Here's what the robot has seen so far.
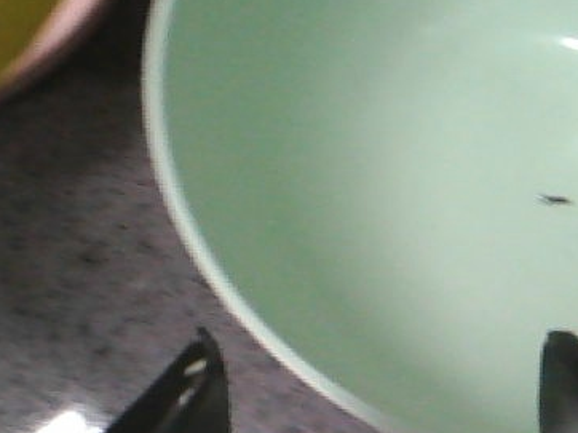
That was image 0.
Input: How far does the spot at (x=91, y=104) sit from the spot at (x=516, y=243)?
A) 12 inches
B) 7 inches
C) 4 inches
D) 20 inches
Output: B
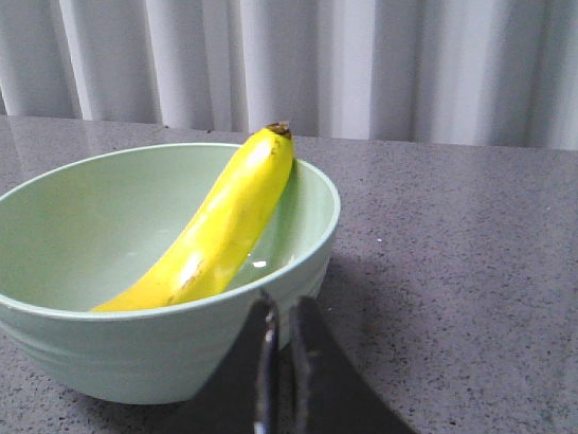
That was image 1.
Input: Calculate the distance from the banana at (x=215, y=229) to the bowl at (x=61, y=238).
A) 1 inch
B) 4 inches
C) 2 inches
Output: B
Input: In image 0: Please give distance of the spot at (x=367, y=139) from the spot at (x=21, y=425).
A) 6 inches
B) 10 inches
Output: A
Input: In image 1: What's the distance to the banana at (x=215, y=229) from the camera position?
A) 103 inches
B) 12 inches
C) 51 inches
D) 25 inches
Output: B
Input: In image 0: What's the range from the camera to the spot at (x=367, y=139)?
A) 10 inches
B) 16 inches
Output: A
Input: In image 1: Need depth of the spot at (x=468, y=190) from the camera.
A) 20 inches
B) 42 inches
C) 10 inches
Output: A
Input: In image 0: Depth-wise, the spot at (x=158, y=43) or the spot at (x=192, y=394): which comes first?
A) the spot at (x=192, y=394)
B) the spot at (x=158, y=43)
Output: A
